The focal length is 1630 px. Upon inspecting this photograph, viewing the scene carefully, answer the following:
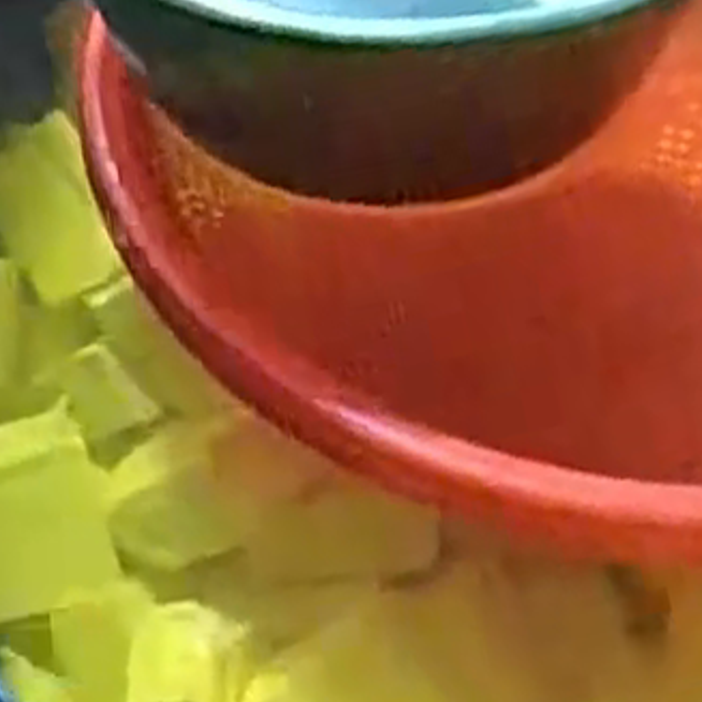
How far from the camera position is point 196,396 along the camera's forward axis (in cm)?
44.4

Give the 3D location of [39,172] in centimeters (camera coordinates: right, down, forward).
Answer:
(-9.7, -5.5, 50.2)

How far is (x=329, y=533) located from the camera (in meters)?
0.445

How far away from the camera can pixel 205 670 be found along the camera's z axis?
421 millimetres

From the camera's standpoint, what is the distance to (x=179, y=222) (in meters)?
0.482

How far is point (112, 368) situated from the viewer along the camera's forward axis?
45.9 centimetres

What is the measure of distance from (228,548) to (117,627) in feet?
0.117

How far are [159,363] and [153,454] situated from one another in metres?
0.025

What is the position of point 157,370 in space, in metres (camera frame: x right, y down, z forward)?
(-0.053, 0.005, 0.448)

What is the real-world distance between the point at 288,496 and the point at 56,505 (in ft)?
0.206

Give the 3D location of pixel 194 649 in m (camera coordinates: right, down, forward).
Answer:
(-0.041, 0.077, 0.426)

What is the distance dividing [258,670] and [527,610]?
0.078m

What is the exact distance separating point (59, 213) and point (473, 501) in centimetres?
19.1

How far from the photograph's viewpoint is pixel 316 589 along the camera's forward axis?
0.441m

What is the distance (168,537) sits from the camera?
43.6cm

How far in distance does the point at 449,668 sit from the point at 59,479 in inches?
4.60

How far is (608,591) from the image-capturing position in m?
0.446

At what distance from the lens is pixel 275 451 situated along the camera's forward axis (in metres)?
0.440
